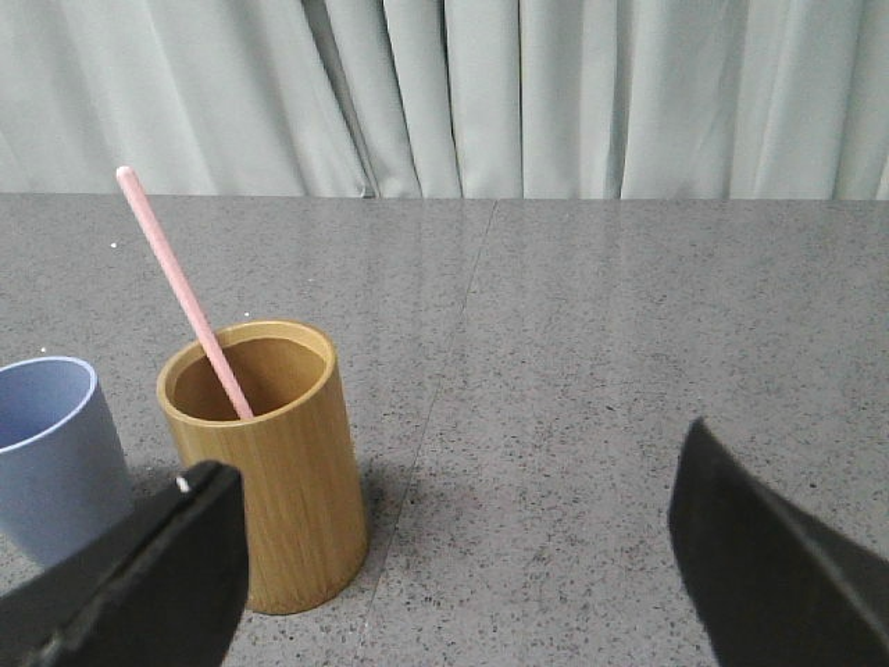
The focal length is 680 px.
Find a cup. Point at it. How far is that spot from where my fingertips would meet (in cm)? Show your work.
Where the fingertips would meet: pixel (457, 505), depth: about 11.7 cm
Cup: pixel (292, 452), depth: about 30.5 cm
Forward = object depth - fingertip depth = 30.5 - 11.7 = 18.8 cm
Right of the fingertips: about -6.9 cm
Down from the fingertips: about 2.8 cm
Total distance = sqrt(forward^2 + right^2 + down^2) = sqrt(18.8^2 + (-6.9)^2 + 2.8^2) = 20.2 cm
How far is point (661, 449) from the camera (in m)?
0.436
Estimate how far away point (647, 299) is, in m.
0.586
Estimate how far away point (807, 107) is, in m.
0.675
